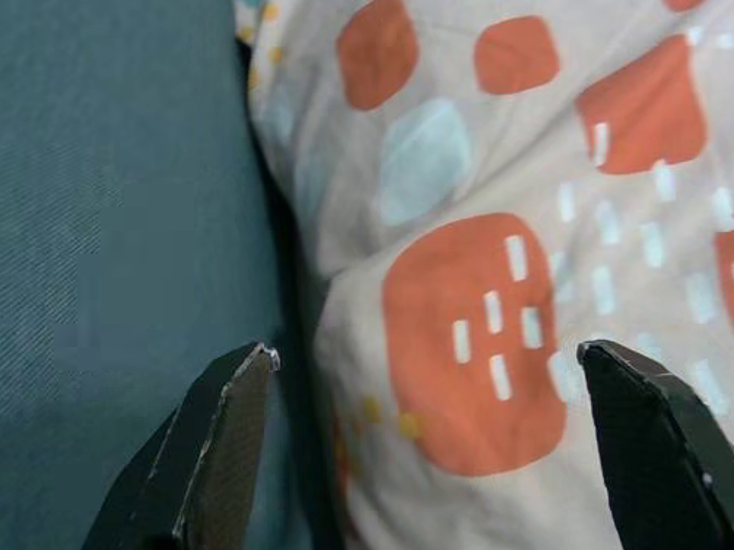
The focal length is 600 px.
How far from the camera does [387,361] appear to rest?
0.721ft

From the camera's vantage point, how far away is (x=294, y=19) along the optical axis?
36.7 cm

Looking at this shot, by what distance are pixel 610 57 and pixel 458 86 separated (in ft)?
0.21

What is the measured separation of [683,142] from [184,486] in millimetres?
219

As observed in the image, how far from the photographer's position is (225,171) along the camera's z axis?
0.31 metres

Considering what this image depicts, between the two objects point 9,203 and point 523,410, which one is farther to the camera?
point 523,410

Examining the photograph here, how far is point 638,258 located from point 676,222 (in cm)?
1.9

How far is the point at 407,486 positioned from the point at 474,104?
6.28 inches

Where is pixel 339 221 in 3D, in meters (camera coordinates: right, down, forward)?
(-0.013, -0.025, 0.281)

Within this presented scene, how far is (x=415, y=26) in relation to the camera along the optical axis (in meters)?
0.29

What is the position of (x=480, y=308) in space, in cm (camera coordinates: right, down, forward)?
(4.2, 1.2, 21.9)

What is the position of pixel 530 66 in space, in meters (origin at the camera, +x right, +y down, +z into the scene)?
(0.071, -0.090, 0.258)

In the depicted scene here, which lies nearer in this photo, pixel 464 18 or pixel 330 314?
pixel 330 314

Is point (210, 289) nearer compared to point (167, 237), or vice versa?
point (167, 237)

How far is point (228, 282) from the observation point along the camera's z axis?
0.28 meters

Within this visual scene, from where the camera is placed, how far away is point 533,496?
0.651ft

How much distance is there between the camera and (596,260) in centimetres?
21.4

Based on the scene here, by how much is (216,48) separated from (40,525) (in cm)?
28.2

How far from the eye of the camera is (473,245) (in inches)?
8.75

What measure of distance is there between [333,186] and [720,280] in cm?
17.1

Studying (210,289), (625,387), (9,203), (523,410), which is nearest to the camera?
(625,387)

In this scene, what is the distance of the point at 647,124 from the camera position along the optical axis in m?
0.23

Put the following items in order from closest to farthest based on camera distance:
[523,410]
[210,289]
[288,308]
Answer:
1. [523,410]
2. [210,289]
3. [288,308]
